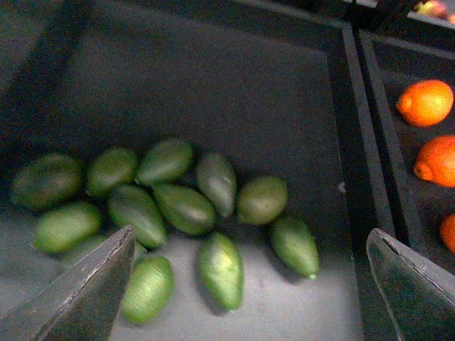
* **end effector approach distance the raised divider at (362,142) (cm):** 37.0
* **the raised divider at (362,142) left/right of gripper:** right
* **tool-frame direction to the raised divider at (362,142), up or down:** down
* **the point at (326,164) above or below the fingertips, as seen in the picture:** above
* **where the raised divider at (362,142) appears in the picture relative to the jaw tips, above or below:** above
